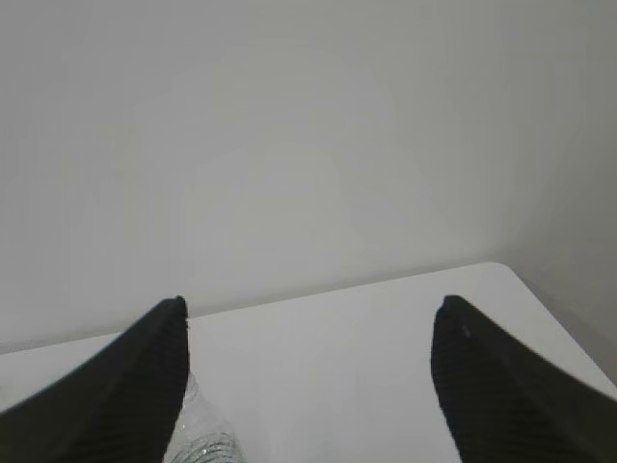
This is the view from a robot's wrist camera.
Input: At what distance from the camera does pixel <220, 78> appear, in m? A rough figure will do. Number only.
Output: 0.51
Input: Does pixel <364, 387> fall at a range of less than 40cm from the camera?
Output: No
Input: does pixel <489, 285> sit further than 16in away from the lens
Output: Yes
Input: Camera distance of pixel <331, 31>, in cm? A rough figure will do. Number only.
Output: 49
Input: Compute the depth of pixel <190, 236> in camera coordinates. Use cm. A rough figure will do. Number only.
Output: 62
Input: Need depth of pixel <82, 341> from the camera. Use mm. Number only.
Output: 690
